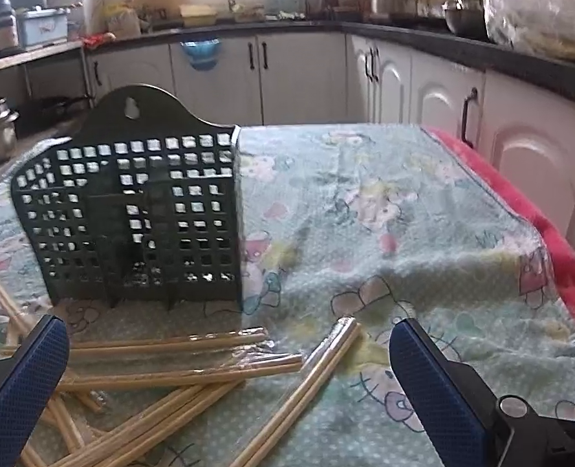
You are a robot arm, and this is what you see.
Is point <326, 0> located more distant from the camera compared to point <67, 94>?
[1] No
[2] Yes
2
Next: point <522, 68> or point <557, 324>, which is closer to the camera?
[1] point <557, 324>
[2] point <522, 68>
1
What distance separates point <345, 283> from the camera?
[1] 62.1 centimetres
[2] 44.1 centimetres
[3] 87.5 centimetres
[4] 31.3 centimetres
4
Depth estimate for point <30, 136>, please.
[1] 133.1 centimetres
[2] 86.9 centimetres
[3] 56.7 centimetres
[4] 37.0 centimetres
1
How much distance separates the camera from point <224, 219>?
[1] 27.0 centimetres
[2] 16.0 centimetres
1
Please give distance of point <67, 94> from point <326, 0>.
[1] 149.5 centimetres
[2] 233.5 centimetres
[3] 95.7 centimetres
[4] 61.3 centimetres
1
